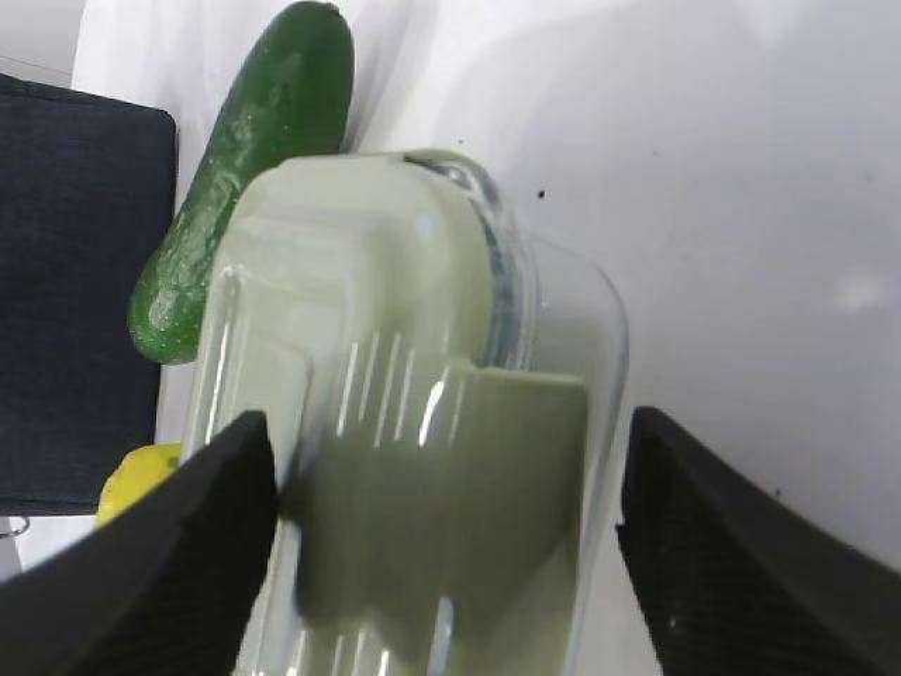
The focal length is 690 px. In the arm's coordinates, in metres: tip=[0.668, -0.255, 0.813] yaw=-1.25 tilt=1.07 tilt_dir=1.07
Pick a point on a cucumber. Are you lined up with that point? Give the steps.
Cucumber: pixel (286, 104)
Going straight down, the gripper lands at: (447, 457)
Error right in the image: about -0.088 m
Error up in the image: about 0.116 m
Image right, in the arm's axes = (cos(yaw), sin(yaw)) = (cos(-1.25), sin(-1.25)) = (0.315, -0.949)
Image up, in the arm's axes = (-sin(yaw), cos(yaw)) = (0.949, 0.315)
Move = error right * image right + error up * image up = -0.088 * (0.315, -0.949) + 0.116 * (0.949, 0.315) = (0.082, 0.120) m
Goal = tip + move = (0.668, -0.255) + (0.082, 0.120) = (0.750, -0.135) m
Length of the move = sqrt(0.082^2 + 0.120^2) = 0.145 m
Lined up (within 0.02 m)? 0.145 >= 0.02, so no
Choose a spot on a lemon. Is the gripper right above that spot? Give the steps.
Lemon: pixel (148, 465)
Going straight down, the gripper lands at: (447, 457)
Error right in the image: about -0.206 m
Error up in the image: about 0.009 m
Image right, in the arm's axes = (cos(yaw), sin(yaw)) = (cos(-1.25), sin(-1.25)) = (0.315, -0.949)
Image up, in the arm's axes = (-sin(yaw), cos(yaw)) = (0.949, 0.315)
Move = error right * image right + error up * image up = -0.206 * (0.315, -0.949) + 0.009 * (0.949, 0.315) = (-0.056, 0.198) m
Goal = tip + move = (0.668, -0.255) + (-0.056, 0.198) = (0.612, -0.057) m
Length of the move = sqrt((-0.056)^2 + 0.198^2) = 0.206 m
Lined up (within 0.02 m)? 0.206 >= 0.02, so no
